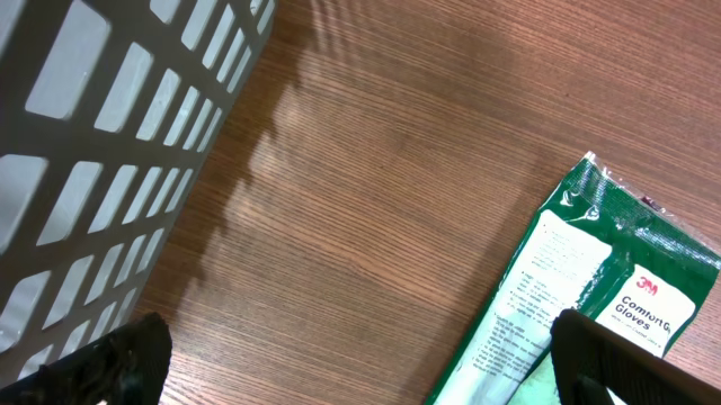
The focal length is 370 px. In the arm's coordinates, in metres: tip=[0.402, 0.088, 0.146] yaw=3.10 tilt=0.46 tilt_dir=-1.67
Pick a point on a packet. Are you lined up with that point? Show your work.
Packet: pixel (610, 260)
Where the gripper would land: (354, 253)
Gap right in the image ≈ 0.173 m
Gap up in the image ≈ -0.003 m
Image right, in the arm's axes = (cos(yaw), sin(yaw)) = (cos(3.10), sin(3.10)) = (-0.999, 0.042)
Image up, in the arm's axes = (-sin(yaw), cos(yaw)) = (-0.042, -0.999)
Move = gap right × image right + gap up × image up = 0.173 × (-0.999, 0.042) + (-0.003) × (-0.042, -0.999) = (-0.173, 0.010) m
Goal = tip + move = (0.402, 0.088) + (-0.173, 0.010) = (0.229, 0.098) m
Length of the move = √((-0.173)² + 0.010²) = 0.173 m
Lined up (within 0.02 m)? 0.173 ≥ 0.02, so no
